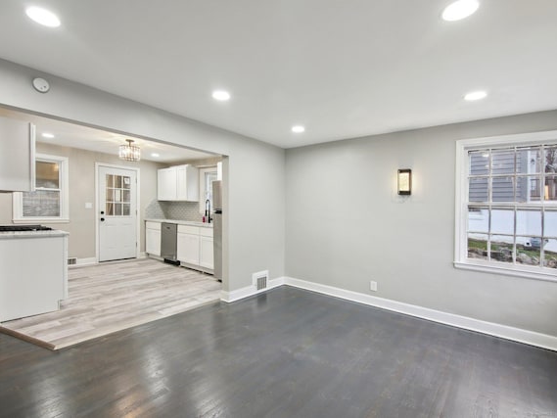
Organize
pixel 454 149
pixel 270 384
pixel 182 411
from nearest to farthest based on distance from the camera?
pixel 182 411
pixel 270 384
pixel 454 149

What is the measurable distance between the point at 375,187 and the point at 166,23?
130 inches

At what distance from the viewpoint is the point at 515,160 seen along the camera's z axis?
328 centimetres

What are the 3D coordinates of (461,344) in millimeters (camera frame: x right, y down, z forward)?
(1890, 1402, 3008)

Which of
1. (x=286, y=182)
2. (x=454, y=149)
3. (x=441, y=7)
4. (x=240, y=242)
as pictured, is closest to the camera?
(x=441, y=7)

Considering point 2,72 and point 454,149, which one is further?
point 454,149

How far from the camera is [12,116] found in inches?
146

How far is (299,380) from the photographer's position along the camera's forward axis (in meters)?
2.26

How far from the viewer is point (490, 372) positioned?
8.19 feet

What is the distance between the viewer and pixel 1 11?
1.49 metres

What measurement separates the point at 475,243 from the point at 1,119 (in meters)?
5.63

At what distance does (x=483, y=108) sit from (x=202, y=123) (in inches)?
123

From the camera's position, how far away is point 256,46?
186 cm

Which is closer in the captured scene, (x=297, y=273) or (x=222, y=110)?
(x=222, y=110)

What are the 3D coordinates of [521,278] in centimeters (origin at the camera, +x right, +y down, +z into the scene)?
(260, 75, 315)

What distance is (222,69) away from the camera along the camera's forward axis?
2161 mm

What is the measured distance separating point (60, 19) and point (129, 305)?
327 cm

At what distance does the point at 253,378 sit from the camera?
88.6 inches

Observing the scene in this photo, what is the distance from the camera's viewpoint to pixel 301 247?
4.83 metres

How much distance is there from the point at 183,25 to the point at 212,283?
407cm

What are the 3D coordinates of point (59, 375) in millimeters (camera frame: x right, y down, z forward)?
(-1736, 1314, 2131)

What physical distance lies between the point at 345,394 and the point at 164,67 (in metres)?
2.83

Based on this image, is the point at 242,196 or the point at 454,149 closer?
the point at 454,149
